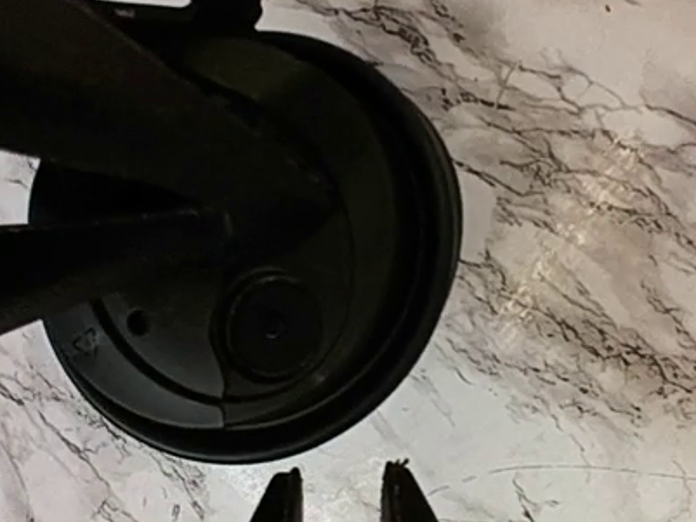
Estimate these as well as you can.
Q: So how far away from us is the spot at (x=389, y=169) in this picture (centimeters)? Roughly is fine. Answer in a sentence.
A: From where the picture was taken, the spot at (x=389, y=169) is about 10 centimeters away.
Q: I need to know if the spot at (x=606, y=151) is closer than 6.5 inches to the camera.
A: no
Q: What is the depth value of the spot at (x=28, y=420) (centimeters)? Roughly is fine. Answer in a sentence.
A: Along the camera's viewing axis, the spot at (x=28, y=420) is 24 centimeters out.
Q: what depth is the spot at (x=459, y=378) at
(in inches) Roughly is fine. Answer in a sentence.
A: Along the camera's viewing axis, the spot at (x=459, y=378) is 8 inches out.
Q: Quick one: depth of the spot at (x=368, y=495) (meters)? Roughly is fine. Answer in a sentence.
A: The spot at (x=368, y=495) has a depth from the camera of 0.21 meters.
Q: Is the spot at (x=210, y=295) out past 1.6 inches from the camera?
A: yes
